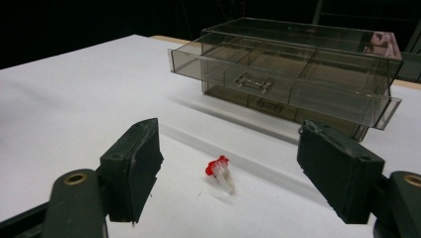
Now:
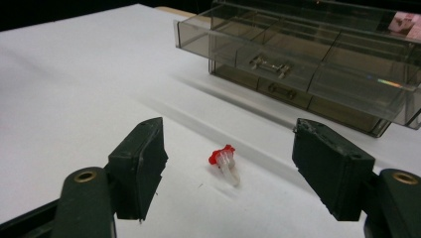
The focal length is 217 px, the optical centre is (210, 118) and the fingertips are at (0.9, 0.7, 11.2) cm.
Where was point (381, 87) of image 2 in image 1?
[353, 96]
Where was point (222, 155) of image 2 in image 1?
[217, 165]
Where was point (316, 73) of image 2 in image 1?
[295, 87]
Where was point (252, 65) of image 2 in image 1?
[238, 84]
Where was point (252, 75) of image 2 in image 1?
[242, 93]
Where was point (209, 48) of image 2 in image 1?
[201, 71]
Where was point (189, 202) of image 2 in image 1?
[188, 210]
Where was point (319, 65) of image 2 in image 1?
[296, 80]
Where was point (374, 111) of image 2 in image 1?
[353, 118]
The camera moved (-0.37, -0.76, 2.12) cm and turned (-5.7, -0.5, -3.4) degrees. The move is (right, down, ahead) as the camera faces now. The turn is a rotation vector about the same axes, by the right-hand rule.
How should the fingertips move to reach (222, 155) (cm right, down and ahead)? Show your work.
Same point in image 1: (217, 165)
Lens distortion: small
Corrected for the turn = (217, 165) rotated by (5.7, 0.5, 3.4) degrees = (217, 143)
Disparity in y = 143 - 155 = -12 px
Pixels from centre = 143 - 118 = 25 px
Depth = (focal length · move down - pixels from centre · move ahead) / disparity = (217 · (-0.76) - 25 · 2.12) / (-12) = (-164.92 - 53) / (-12) = -217.92 / (-12) = 18.2 cm
Right of the camera = (x - centre x) · depth / focal length = (222 - 210) · 18.2 / 217 = 1.0 cm
Down from the camera = (y - centre y) · depth / focal length = (155 - 118) · 18.2 / 217 = 3.1 cm
Offset = (right, down, depth) - fingertips = (1.0, 3.1, 18.2) - (0.9, 0.7, 11.2) = (0.1, 2.4, 7.0) cm
Between the fingers? no
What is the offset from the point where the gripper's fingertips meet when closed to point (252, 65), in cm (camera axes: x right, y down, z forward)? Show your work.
Same point in image 1: (238, 84)
Lens distortion: small
Corrected for the turn = (238, 84) rotated by (5.7, 0.5, 3.4) degrees = (243, 63)
Disparity in x = 243 - 252 = -9 px, too small to triangulate
Depth by eye ≈ 19.2 cm
Right of the camera = (x - centre x) · depth / focal length = (252 - 210) · 19.2 / 217 = 3.7 cm
Down from the camera = (y - centre y) · depth / focal length = (65 - 118) · 19.2 / 217 = -4.7 cm
Offset = (right, down, depth) - fingertips = (3.7, -4.7, 19.2) - (0.9, 0.7, 11.2) = (2.8, -5.4, 8.0) cm
Between the fingers? no
